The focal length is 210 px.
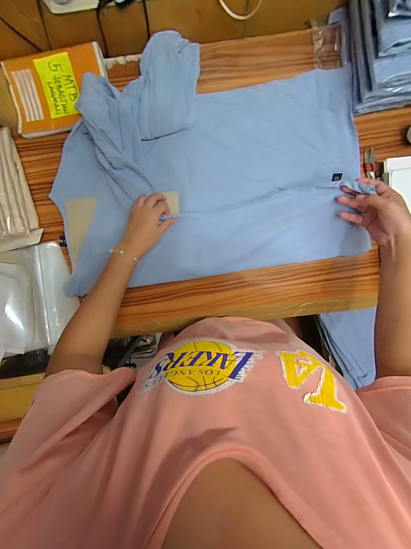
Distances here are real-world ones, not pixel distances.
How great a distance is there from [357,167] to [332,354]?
77.1 centimetres

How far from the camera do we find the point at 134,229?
402mm

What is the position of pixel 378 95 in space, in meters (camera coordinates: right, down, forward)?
(0.326, -0.338, 0.399)

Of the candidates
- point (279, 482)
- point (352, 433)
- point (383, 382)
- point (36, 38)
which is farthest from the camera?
point (36, 38)

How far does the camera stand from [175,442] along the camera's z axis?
168mm

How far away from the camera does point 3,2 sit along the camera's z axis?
0.35m

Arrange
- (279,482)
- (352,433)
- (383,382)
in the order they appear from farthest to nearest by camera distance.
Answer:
(383,382), (352,433), (279,482)

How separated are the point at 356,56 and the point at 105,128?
20.21 inches

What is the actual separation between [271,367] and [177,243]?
328mm

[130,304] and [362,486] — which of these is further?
[130,304]

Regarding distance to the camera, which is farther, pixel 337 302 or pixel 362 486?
pixel 337 302

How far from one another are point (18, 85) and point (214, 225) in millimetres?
501

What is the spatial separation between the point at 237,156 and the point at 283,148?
102 mm

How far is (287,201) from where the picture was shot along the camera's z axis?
1.474ft

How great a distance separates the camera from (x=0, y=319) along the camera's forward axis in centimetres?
45.0

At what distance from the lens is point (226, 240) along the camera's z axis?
0.48m

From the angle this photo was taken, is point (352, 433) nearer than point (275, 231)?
Yes

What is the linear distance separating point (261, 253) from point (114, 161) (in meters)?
0.38

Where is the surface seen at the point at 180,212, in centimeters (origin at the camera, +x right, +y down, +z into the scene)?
(-5.7, -14.2, 48.0)

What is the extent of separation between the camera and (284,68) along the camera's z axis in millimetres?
453

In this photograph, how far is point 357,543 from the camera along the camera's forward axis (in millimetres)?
126

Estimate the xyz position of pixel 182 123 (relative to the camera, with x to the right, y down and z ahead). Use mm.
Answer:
(-50, -324, 454)

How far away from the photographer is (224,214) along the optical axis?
46.5cm
